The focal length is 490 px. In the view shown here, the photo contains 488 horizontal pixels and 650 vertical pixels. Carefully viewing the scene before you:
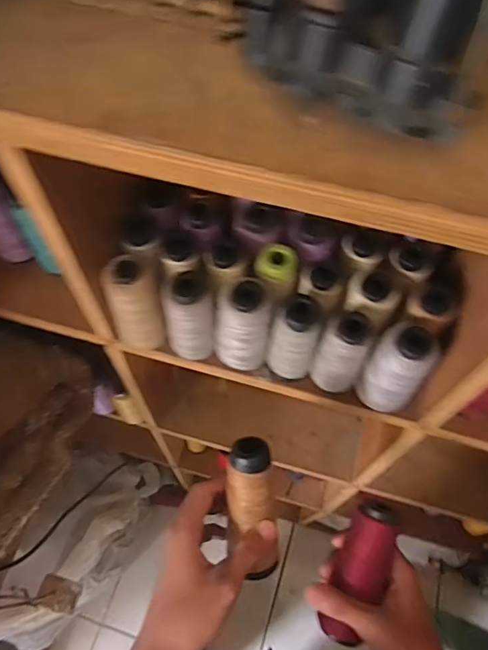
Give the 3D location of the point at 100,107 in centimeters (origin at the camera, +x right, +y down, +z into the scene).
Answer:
(-8.0, -12.2, 27.5)

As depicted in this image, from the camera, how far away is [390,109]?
246mm

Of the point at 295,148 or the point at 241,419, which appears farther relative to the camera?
the point at 241,419

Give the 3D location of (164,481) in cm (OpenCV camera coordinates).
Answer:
(-19.9, 39.1, 122.9)

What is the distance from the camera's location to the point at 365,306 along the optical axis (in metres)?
0.425

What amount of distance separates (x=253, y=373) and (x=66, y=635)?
3.579 feet

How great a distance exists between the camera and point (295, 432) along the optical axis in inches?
31.60

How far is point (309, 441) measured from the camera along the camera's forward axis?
2.609ft

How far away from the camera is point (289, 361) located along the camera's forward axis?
46.1 centimetres

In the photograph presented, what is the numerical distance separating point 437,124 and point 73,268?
11.47 inches

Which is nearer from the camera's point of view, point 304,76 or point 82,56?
point 304,76

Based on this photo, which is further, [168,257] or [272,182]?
[168,257]

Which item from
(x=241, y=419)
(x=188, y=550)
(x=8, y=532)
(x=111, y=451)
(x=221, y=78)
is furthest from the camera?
(x=111, y=451)

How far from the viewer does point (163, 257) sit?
0.443m

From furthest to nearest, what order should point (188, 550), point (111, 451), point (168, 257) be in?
point (111, 451) → point (168, 257) → point (188, 550)

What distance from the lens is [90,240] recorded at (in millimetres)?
413

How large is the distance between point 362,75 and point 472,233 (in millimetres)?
98

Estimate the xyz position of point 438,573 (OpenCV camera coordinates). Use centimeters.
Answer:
(50.1, 64.1, 126.9)

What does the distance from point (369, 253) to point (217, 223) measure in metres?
0.143

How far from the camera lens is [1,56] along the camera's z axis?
0.294m

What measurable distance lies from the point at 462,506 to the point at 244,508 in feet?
1.717

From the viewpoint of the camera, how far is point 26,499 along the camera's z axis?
1.890 ft

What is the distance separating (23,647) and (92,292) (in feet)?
3.523
